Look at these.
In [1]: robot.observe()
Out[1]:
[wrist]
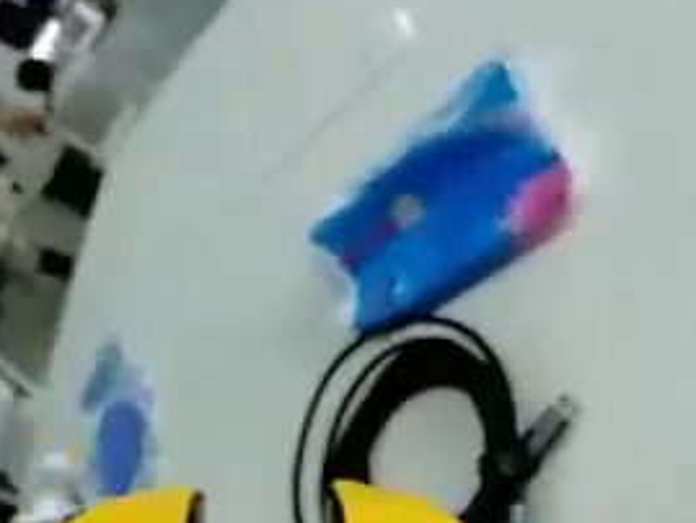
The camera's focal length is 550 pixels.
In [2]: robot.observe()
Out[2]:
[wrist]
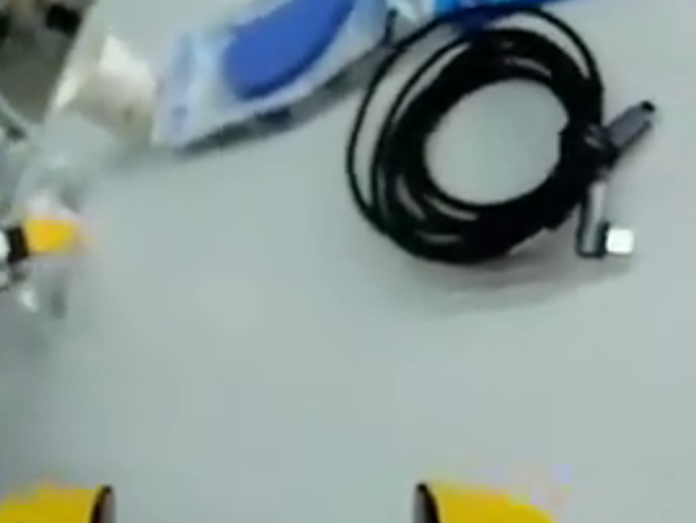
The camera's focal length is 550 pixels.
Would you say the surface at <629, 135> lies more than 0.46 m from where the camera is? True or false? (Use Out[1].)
false

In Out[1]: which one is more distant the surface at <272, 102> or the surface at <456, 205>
surface at <272, 102>

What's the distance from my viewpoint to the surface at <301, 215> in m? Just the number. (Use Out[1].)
0.374

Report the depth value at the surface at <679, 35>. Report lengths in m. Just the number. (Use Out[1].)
0.195

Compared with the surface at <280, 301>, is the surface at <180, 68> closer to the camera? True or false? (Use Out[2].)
false

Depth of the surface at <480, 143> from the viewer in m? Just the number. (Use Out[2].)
0.215

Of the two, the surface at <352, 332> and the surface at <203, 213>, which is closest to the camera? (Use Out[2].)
surface at <352, 332>

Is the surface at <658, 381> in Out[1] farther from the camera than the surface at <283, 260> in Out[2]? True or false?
false

